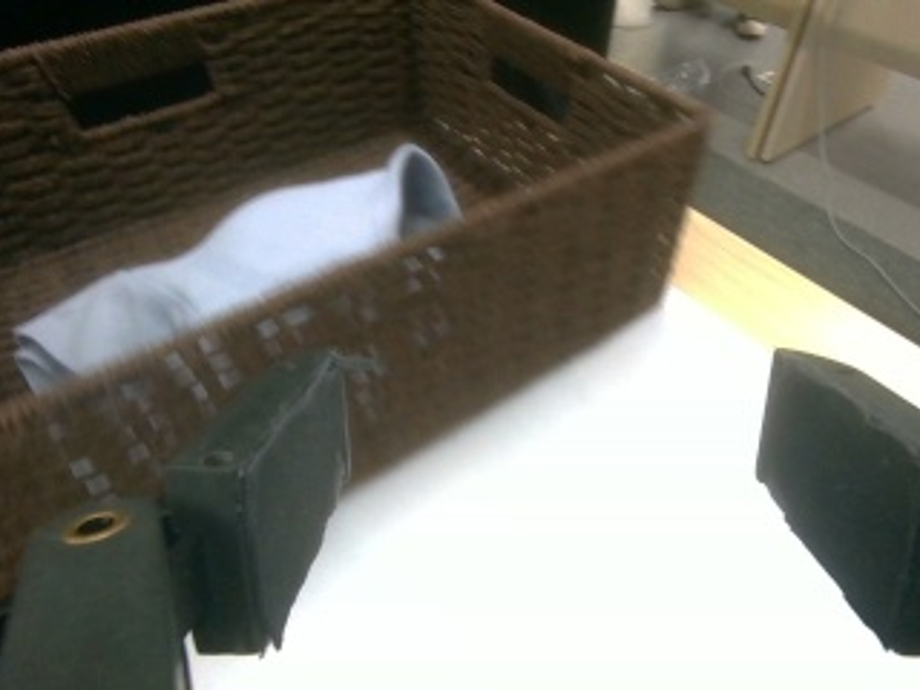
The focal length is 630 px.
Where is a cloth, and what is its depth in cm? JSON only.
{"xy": [303, 228], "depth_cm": 30.8}
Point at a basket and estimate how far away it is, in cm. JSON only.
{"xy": [87, 142], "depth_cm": 36.6}
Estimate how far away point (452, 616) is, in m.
0.252
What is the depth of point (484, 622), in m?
0.251
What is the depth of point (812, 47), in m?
1.458
